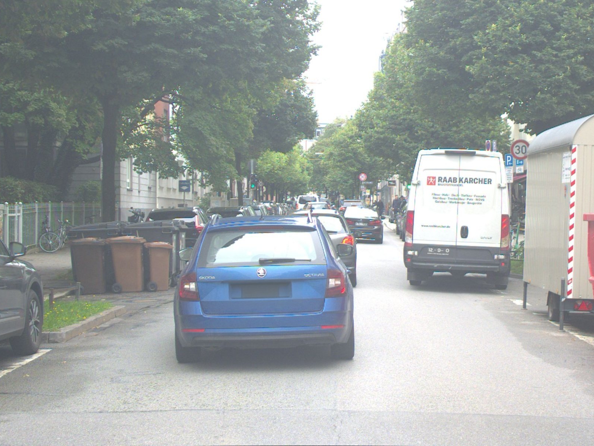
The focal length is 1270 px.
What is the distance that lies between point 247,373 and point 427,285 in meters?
14.0

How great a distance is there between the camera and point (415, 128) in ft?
213

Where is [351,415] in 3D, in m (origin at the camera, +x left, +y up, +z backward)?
(-0.40, -1.40, -9.31)

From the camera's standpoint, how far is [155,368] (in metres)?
12.3

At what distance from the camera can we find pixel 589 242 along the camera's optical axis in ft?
53.0

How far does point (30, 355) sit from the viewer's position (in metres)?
13.5

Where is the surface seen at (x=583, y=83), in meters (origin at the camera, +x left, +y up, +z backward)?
(-6.25, 3.03, -27.81)

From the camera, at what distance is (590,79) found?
2819 cm

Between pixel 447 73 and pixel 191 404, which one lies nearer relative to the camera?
pixel 191 404

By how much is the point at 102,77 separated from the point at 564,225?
522 inches

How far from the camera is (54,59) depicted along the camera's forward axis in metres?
25.5

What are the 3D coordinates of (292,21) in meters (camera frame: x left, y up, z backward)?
(0.09, 4.39, -27.90)

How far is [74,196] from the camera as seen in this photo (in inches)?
1830

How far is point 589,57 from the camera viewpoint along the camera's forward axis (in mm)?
27856

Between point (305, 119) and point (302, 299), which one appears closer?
point (302, 299)

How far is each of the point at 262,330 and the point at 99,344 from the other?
3730 mm

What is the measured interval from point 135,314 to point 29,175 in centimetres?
2959

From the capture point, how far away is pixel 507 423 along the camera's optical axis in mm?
9169

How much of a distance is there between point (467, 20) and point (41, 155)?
68.1ft

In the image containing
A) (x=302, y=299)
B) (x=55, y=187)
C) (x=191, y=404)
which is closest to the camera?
(x=191, y=404)

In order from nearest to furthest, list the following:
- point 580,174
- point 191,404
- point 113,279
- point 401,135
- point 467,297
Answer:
point 191,404 → point 580,174 → point 467,297 → point 113,279 → point 401,135

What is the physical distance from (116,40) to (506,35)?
882 cm

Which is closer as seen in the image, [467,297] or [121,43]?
[467,297]
